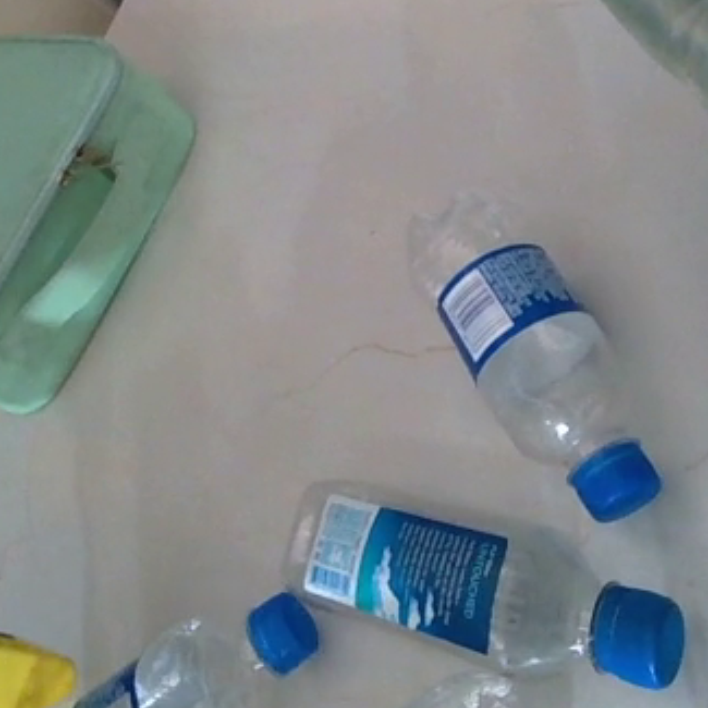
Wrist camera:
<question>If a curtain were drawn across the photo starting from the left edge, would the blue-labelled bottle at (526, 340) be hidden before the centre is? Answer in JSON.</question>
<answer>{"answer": "no"}</answer>
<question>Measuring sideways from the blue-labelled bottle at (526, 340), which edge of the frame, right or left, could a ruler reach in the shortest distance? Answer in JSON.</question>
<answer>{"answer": "right"}</answer>
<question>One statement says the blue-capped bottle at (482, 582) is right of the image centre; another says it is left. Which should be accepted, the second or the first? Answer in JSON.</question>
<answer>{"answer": "the first"}</answer>
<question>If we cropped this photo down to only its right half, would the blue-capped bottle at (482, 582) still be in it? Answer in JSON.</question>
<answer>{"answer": "yes"}</answer>
